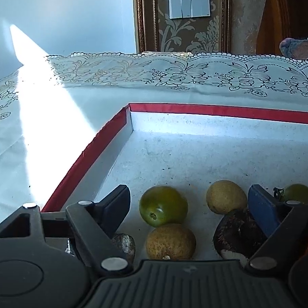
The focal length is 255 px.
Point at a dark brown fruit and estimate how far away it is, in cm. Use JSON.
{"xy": [238, 236], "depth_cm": 14.2}
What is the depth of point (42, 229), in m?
0.07
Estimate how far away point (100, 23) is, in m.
0.73
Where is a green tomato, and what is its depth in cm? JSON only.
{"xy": [163, 205], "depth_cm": 15.9}
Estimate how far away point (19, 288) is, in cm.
4.2
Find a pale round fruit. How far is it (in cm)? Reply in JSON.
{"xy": [226, 196], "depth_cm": 17.7}
